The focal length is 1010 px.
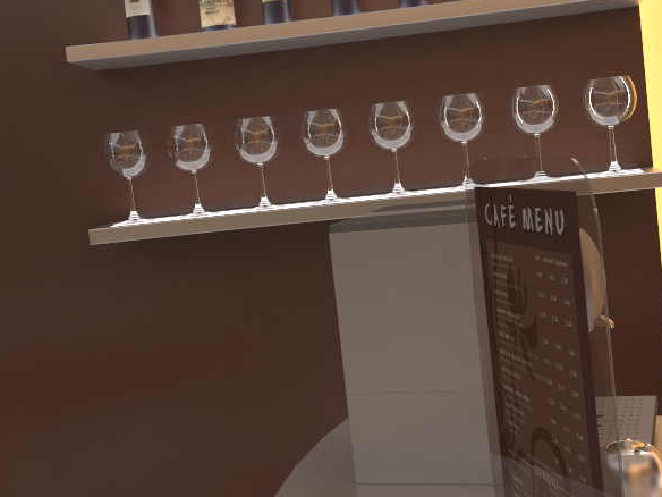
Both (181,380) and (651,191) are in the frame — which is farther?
(181,380)

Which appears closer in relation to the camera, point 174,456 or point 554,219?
point 554,219

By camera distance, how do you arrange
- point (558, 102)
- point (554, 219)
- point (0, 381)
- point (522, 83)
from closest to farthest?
point (554, 219), point (558, 102), point (522, 83), point (0, 381)

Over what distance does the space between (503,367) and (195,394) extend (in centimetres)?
187

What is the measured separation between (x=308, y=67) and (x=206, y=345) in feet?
2.49

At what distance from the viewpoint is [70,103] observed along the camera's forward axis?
2.55 meters

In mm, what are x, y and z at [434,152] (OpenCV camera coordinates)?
(260, -240, 2510)

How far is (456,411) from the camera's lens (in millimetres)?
1260

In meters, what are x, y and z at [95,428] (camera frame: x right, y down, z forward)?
(-0.61, 0.46, 2.63)

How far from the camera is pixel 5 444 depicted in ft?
8.62

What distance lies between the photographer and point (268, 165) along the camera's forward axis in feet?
8.39

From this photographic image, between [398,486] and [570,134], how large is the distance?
139 centimetres

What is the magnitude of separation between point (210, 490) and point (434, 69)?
4.04 feet

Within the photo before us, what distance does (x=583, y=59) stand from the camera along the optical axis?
2.42 metres

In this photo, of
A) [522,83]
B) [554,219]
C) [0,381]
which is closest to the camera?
[554,219]

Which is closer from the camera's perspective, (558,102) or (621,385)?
(558,102)

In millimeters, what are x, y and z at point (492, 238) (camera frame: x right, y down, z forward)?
(135, -8, 836)

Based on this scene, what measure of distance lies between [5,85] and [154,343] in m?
0.75

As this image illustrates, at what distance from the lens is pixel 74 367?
2.62 metres

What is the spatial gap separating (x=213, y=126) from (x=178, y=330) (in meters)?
0.53

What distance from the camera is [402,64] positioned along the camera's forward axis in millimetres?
2496

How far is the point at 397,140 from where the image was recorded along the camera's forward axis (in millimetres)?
2350

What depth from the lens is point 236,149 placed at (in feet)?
7.89
